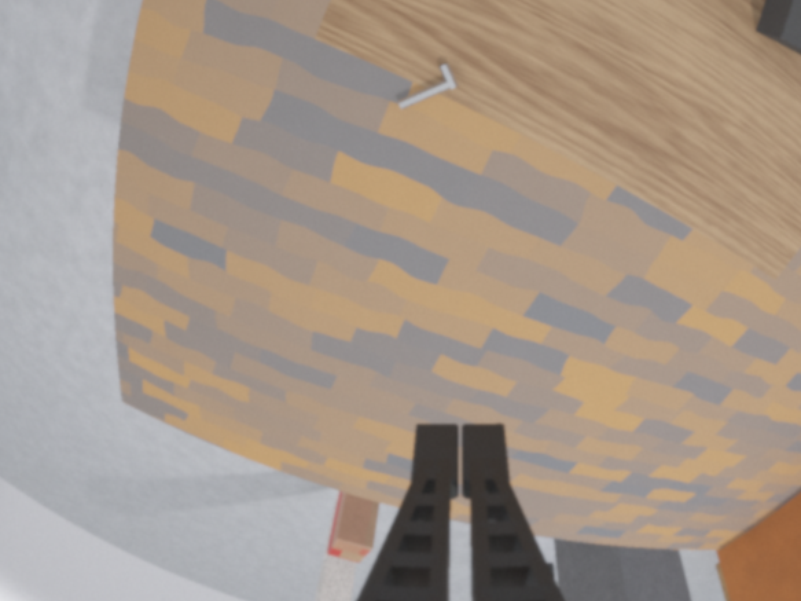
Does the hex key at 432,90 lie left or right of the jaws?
left
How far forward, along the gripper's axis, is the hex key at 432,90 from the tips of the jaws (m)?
0.280 m
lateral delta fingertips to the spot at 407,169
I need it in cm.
left 4.3 cm
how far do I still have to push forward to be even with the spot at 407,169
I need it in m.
0.295 m
